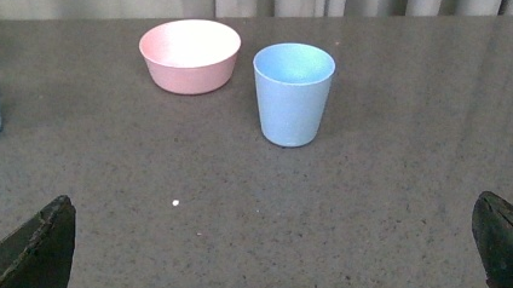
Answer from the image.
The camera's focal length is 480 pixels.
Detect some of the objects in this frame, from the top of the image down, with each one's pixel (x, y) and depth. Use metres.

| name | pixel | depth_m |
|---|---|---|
| pink bowl | [188, 56] | 0.621 |
| blue plastic cup | [293, 81] | 0.497 |

